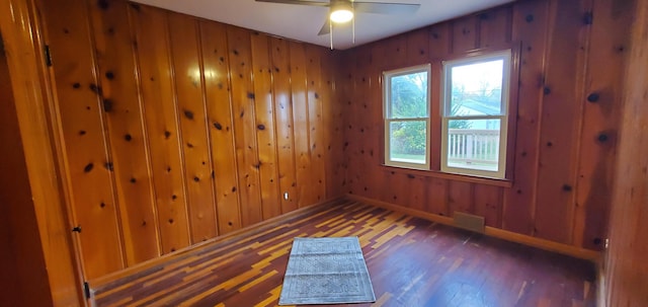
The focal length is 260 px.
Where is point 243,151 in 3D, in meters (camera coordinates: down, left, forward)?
(-0.02, 0.97, 3.13)

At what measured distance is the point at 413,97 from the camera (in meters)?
3.49

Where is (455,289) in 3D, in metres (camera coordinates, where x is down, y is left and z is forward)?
(1.05, -1.02, 2.01)

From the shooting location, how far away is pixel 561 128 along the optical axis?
7.89 feet

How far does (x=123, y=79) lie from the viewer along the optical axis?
7.47ft

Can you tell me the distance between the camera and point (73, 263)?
1035 millimetres

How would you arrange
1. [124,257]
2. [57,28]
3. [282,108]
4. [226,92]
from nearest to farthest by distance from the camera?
[57,28] < [124,257] < [226,92] < [282,108]

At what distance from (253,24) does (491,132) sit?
113 inches

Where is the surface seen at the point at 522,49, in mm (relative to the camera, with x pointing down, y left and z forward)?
(-1012, -1930, 2521)

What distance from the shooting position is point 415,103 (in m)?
3.47

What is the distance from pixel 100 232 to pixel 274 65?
249cm

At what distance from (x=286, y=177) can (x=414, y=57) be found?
7.61 feet

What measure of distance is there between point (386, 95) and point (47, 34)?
11.3 ft

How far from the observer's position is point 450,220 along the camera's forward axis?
3.21 metres

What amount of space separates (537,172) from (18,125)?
344 cm

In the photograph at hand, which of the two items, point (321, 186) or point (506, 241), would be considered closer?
point (506, 241)

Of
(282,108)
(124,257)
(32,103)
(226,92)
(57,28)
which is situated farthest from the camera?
(282,108)

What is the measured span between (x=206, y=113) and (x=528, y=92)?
3.28 m

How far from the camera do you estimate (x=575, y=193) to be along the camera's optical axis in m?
2.37

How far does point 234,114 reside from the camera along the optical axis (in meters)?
3.01

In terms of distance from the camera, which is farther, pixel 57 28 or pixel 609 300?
pixel 57 28

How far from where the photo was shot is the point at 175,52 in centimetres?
256

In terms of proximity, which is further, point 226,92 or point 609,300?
point 226,92
